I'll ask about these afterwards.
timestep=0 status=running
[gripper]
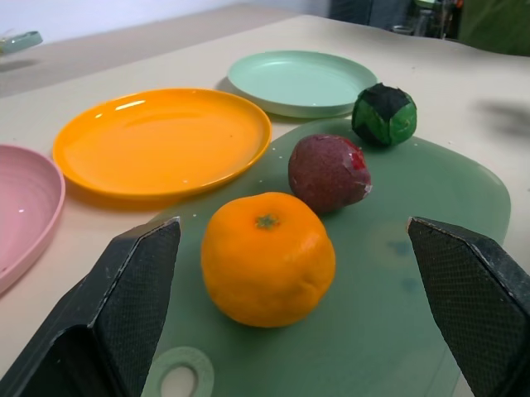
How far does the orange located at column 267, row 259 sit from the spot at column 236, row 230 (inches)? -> about 0.8 inches
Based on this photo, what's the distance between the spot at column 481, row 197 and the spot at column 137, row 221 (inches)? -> about 10.8 inches
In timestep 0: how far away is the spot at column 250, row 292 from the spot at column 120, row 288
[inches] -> about 3.5 inches
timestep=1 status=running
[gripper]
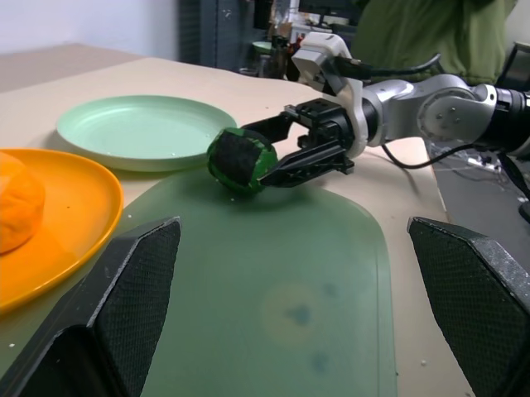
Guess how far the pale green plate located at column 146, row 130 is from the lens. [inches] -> about 15.6 inches
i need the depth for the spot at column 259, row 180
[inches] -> about 10.6 inches
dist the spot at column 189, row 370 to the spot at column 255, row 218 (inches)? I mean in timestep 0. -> about 3.2 inches
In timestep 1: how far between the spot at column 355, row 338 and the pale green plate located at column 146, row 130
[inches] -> about 13.0 inches
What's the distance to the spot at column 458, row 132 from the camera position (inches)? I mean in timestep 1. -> about 12.2 inches
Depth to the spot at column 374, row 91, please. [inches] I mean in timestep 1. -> about 12.5 inches
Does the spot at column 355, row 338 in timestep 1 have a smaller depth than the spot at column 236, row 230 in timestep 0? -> no
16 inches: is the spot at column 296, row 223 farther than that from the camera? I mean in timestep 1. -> no
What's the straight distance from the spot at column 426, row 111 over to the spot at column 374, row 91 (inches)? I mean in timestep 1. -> about 2.0 inches
